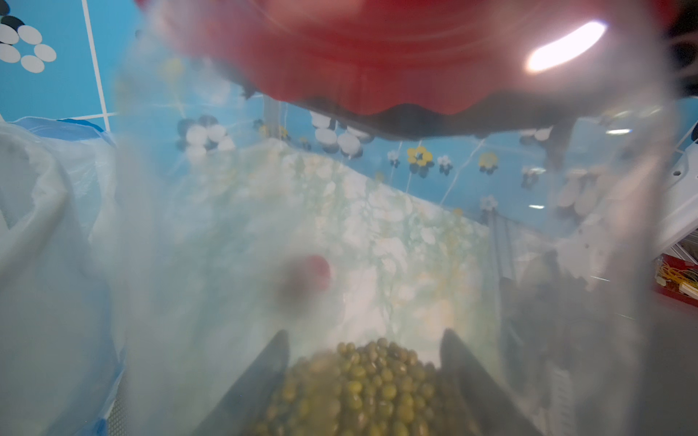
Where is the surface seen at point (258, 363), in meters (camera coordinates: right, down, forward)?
(-0.031, 0.045, 0.074)

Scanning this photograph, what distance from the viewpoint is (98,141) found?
0.168 m

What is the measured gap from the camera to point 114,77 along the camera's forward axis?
1.370ft

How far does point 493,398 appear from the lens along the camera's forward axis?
6.4 cm

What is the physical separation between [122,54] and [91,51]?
0.133 ft

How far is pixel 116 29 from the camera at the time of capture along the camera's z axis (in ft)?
1.314

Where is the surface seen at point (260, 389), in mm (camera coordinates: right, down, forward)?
(-29, 51, 72)

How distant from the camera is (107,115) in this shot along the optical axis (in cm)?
42.7

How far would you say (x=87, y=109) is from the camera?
403 mm

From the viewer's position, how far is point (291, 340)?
0.462 ft

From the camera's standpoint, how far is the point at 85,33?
371 millimetres
